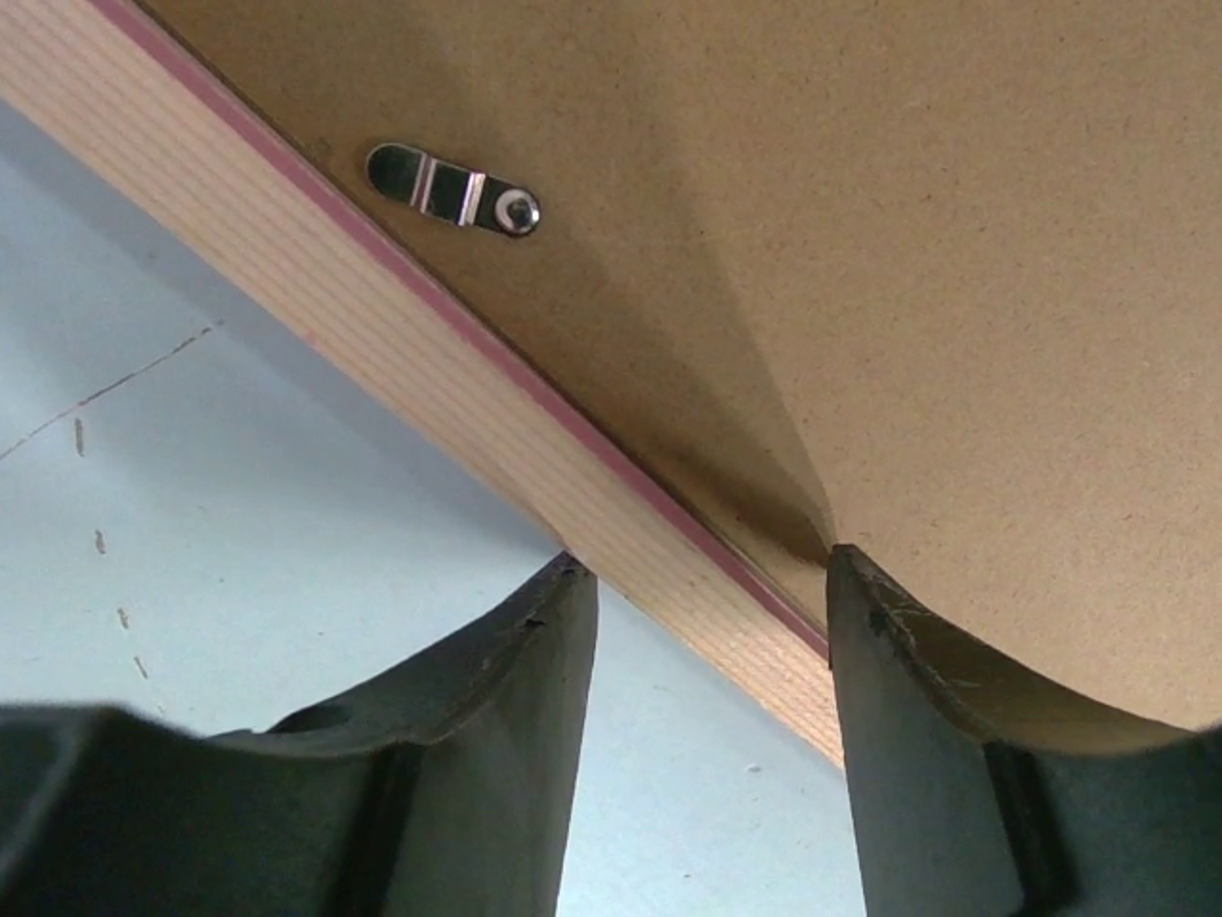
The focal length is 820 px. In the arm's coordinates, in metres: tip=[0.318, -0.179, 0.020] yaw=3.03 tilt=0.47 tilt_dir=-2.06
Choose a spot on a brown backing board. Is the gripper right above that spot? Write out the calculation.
Brown backing board: pixel (1020, 287)
Where the gripper would land: (708, 557)
Error right in the image ≈ 0.058 m
Error up in the image ≈ 0.046 m
Image right, in the arm's axes = (cos(yaw), sin(yaw)) = (cos(3.03), sin(3.03)) = (-0.994, 0.111)
Image up, in the arm's axes = (-sin(yaw), cos(yaw)) = (-0.111, -0.994)
Move = error right · image right + error up · image up = 0.058 · (-0.994, 0.111) + 0.046 · (-0.111, -0.994) = (-0.063, -0.039) m
New position = tip + move = (0.318, -0.179) + (-0.063, -0.039) = (0.255, -0.218) m
Distance to move = √((-0.063)² + (-0.039)²) = 0.074 m
Lined up (within 0.02 m)? 0.074 ≥ 0.02, so no
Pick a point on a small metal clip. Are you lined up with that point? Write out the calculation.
Small metal clip: pixel (424, 182)
Where the gripper would land: (708, 557)
Error right in the image ≈ -0.040 m
Error up in the image ≈ 0.067 m
Image right, in the arm's axes = (cos(yaw), sin(yaw)) = (cos(3.03), sin(3.03)) = (-0.994, 0.111)
Image up, in the arm's axes = (-sin(yaw), cos(yaw)) = (-0.111, -0.994)
Move = error right · image right + error up · image up = -0.040 · (-0.994, 0.111) + 0.067 · (-0.111, -0.994) = (0.032, -0.071) m
New position = tip + move = (0.318, -0.179) + (0.032, -0.071) = (0.350, -0.250) m
Distance to move = √(0.032² + (-0.071)²) = 0.078 m
Lined up (within 0.02 m)? 0.078 ≥ 0.02, so no
